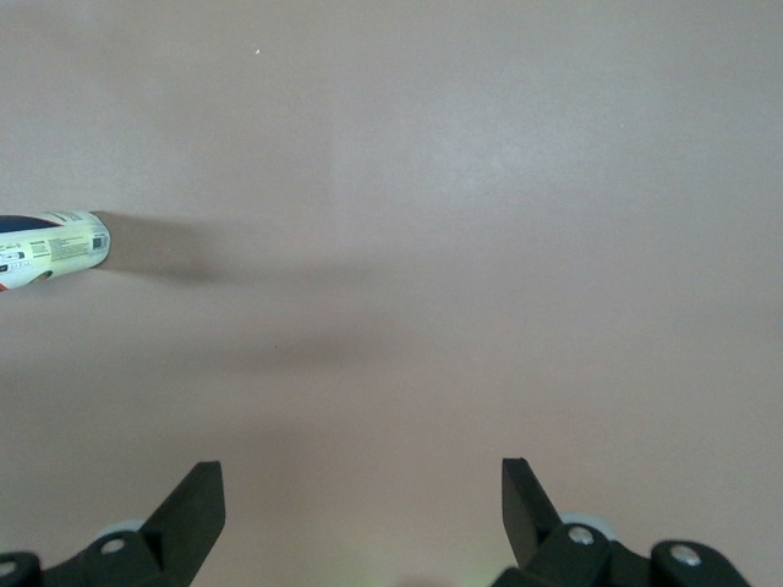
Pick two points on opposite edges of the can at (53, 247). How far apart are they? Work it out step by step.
Actual size ≈ 7.6 cm
Edge pixels: (50, 211), (56, 276)
Size in pixels = √((56 - 50)² + (276 - 211)²) = 65 px
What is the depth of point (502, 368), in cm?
62.9
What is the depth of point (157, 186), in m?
0.594
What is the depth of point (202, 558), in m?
0.133
